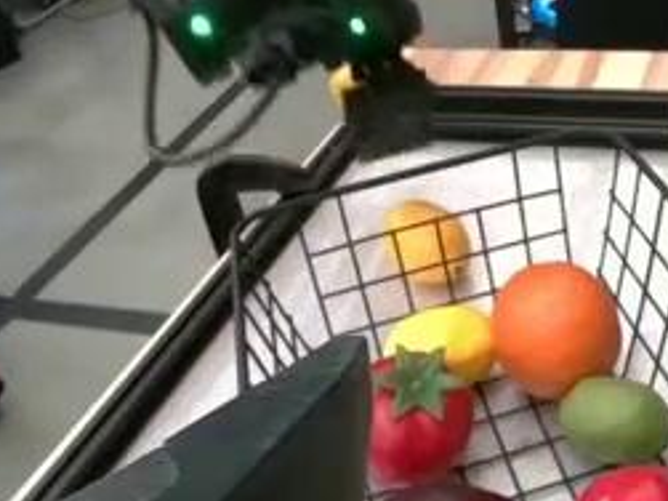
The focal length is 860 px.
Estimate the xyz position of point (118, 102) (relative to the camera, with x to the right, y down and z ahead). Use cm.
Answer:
(-73.8, -52.4, 322.2)

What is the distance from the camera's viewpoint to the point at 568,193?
2.130 feet

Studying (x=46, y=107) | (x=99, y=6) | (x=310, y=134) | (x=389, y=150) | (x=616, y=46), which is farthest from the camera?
(x=99, y=6)

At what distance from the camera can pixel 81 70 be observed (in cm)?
353.0

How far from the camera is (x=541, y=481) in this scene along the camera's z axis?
44.2cm

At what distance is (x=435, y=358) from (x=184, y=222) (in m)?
2.06

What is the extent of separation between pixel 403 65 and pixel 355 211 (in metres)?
0.17

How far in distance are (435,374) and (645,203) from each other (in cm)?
27.5

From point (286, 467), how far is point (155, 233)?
2401 millimetres

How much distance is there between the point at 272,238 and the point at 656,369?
1.028 feet

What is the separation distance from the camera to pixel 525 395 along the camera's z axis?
0.49 m

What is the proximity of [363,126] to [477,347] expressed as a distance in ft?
0.57

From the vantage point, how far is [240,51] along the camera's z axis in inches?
19.56

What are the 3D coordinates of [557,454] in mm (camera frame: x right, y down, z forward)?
(120, 110, 452)

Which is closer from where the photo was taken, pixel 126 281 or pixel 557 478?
pixel 557 478

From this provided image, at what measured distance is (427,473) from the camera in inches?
16.62

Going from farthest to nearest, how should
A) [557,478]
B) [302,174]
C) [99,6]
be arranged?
[99,6] → [302,174] → [557,478]

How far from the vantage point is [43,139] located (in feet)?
10.06

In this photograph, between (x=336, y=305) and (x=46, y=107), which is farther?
(x=46, y=107)

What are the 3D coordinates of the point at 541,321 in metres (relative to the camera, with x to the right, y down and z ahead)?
(0.109, 0.037, 0.442)

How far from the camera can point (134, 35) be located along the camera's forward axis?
3.73 m

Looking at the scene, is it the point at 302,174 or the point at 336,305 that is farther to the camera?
the point at 302,174

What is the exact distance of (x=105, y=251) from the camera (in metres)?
2.41
